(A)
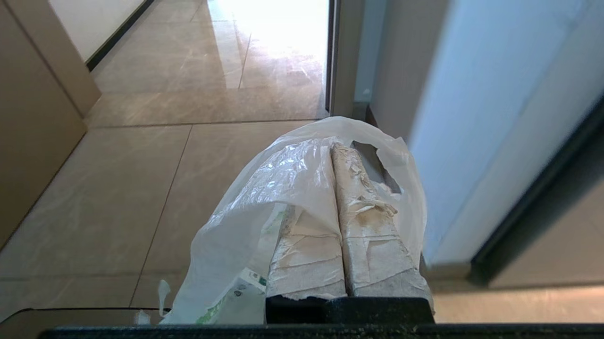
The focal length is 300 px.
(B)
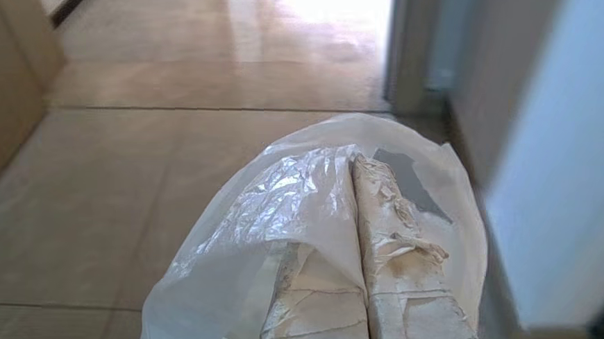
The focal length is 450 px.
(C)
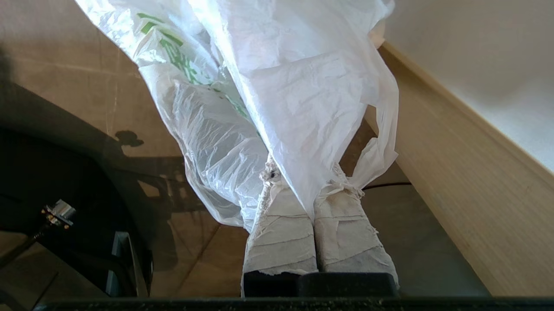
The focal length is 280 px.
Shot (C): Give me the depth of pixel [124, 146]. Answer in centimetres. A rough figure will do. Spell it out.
fifty-two centimetres

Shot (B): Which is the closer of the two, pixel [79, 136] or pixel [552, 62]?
pixel [552, 62]

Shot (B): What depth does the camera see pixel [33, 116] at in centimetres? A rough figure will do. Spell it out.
one hundred twenty centimetres

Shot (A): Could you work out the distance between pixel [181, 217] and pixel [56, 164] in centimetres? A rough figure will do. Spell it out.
fifty centimetres

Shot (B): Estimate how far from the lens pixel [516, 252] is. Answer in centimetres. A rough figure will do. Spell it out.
seventy-four centimetres

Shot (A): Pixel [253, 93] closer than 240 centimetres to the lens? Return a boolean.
true

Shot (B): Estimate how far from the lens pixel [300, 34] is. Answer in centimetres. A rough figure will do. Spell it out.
one hundred fifty-four centimetres

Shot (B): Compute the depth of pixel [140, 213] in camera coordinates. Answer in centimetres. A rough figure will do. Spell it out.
ninety-seven centimetres

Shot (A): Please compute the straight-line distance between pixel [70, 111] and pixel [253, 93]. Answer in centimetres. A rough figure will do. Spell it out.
sixty-eight centimetres

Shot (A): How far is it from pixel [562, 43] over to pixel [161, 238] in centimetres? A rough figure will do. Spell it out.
ninety-one centimetres

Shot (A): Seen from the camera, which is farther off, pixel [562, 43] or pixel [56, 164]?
pixel [56, 164]

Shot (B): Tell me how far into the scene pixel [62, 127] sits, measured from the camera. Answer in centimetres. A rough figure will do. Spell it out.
one hundred twenty-one centimetres

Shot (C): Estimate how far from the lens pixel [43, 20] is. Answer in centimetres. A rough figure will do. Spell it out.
thirty-six centimetres

